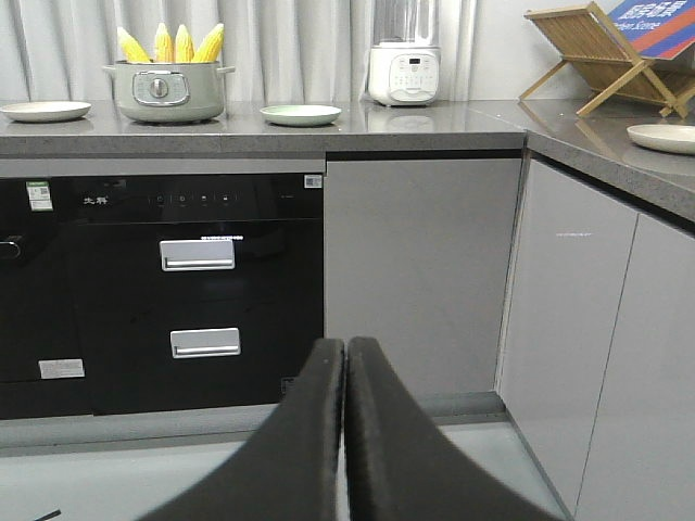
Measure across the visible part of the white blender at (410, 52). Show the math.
Real size ≈ 20.1 cm
Edges: (370, 52), (439, 52)
Size in pixels = 439 − 370 = 69 px
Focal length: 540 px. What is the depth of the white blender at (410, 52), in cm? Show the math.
Distance = focal length × real size / size in pixels = 540 × 20.1 / 69 = 157.3 cm
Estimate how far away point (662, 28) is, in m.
1.395
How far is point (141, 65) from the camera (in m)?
1.193
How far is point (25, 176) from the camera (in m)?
1.158
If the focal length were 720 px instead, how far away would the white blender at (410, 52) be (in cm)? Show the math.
Distance = focal length × real size / size in pixels = 720 × 20.1 / 69 = 209.7 cm
